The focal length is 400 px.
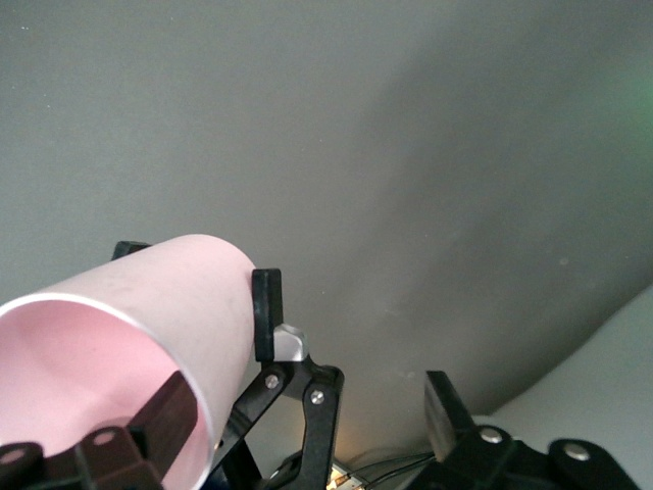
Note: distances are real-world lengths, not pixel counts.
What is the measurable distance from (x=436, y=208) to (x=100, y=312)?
1.580 ft

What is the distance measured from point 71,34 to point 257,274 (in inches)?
17.68

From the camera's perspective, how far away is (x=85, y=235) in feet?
1.80

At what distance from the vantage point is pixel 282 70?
478 millimetres

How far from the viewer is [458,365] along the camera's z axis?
28.01 inches

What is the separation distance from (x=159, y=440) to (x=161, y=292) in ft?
0.15

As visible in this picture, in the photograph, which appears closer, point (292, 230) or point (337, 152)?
point (337, 152)

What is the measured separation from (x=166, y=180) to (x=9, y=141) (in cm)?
19.0

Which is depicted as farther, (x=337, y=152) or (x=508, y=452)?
(x=337, y=152)

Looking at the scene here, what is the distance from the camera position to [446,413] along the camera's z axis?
0.12m

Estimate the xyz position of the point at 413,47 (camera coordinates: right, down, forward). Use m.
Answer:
(0.103, -0.242, 0.478)

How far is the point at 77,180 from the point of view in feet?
1.69

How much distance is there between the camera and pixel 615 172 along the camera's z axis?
22.39 inches

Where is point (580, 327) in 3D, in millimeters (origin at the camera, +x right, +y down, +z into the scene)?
(443, 142, 691)

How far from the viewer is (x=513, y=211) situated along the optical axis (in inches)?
22.99

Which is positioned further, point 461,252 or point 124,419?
point 461,252

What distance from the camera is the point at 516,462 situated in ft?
0.32
